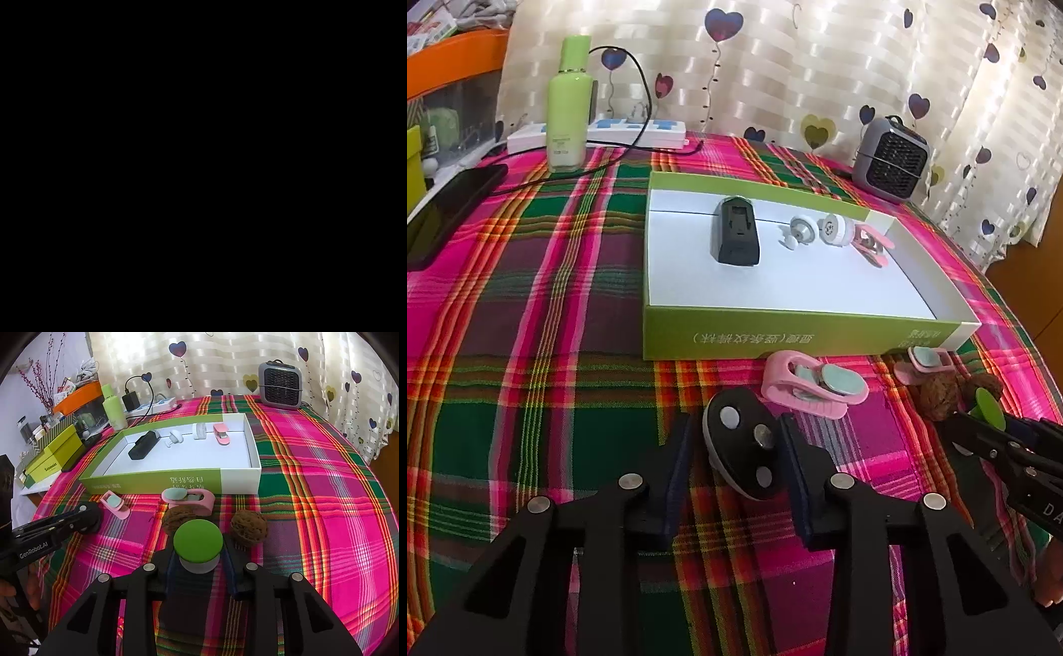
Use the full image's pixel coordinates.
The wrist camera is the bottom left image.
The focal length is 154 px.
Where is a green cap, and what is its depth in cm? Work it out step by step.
Location: (197, 544)
Endpoints: (173, 541), (222, 541)
Span in the image = 222 - 173 = 49 px
True span ≈ 3.4 cm
Distance = focal length · true span / span in the image = 154 · 3.4 / 49 = 10.7 cm
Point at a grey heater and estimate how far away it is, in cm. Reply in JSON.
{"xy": [280, 385], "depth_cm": 26.5}
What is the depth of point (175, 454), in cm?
22.5
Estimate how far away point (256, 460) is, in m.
0.145
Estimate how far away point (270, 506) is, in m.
0.140
